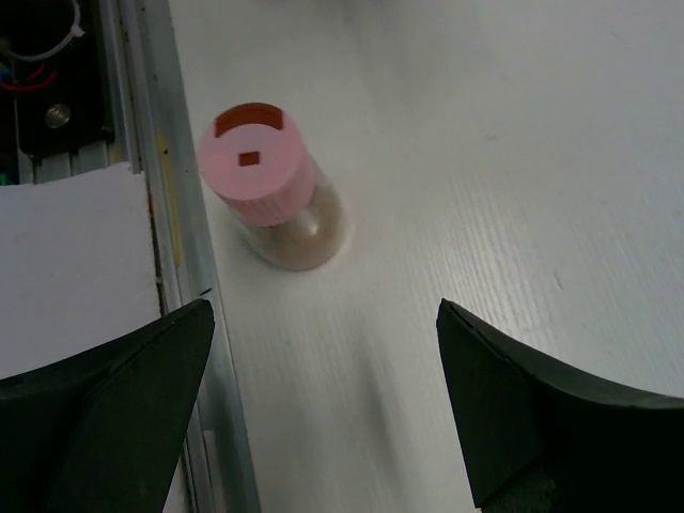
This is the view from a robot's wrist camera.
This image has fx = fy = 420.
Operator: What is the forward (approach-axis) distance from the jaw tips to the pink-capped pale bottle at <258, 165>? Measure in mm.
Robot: 63 millimetres
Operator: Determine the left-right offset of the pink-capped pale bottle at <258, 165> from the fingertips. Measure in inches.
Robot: 1.2 inches left
